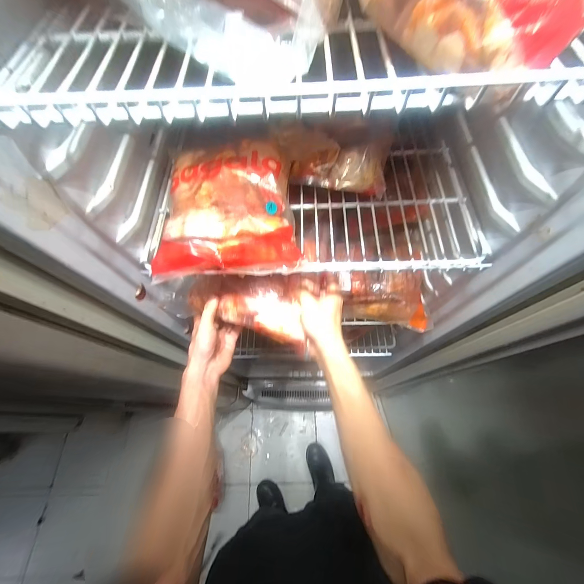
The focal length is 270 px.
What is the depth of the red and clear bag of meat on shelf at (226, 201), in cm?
33.1
